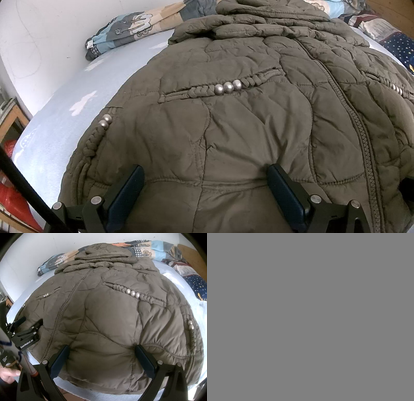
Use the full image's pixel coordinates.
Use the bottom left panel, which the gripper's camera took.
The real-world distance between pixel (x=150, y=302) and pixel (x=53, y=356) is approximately 16cm.
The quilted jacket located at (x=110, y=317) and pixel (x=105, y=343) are 4cm apart.
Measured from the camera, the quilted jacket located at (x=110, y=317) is 12cm away.
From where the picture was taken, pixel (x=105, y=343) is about 10cm away.
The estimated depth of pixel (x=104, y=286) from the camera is 15cm.
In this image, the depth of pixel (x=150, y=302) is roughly 12cm.
